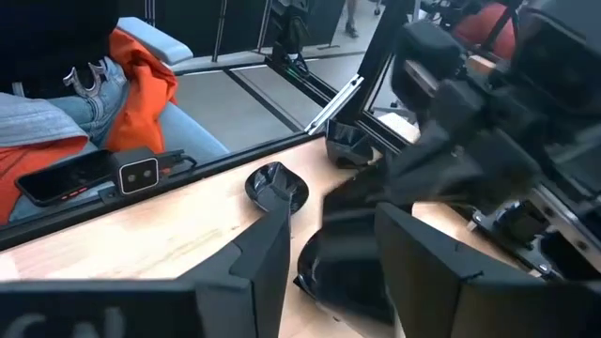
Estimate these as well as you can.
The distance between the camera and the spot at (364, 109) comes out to 749 mm.
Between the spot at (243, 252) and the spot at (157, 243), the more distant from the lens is the spot at (157, 243).
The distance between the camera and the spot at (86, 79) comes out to 637 mm.
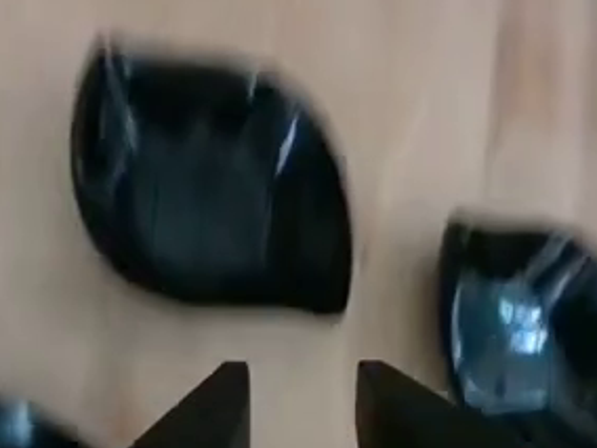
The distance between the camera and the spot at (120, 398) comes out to 216 mm.
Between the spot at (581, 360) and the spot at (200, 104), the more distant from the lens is the spot at (581, 360).
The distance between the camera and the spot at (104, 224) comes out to 204 mm.
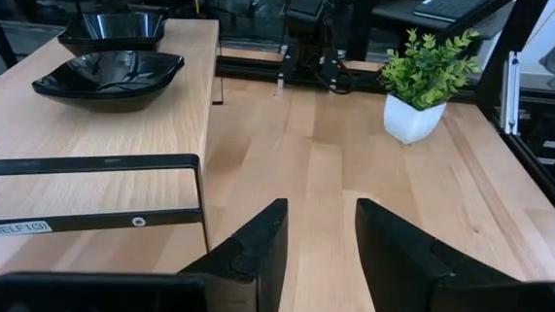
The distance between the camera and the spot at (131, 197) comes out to 182 mm.
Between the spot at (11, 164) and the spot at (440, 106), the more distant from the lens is the spot at (440, 106).
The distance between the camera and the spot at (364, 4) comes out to 1001 mm.
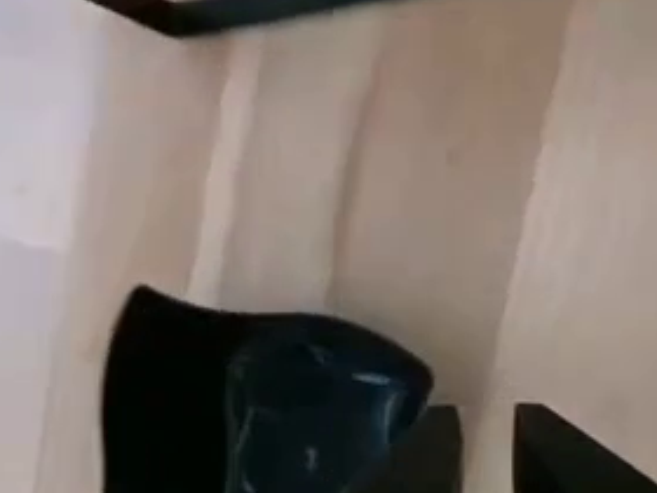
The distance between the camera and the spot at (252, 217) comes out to 223 mm.
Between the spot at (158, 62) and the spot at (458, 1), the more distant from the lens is the spot at (158, 62).
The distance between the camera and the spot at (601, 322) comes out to 177 mm.
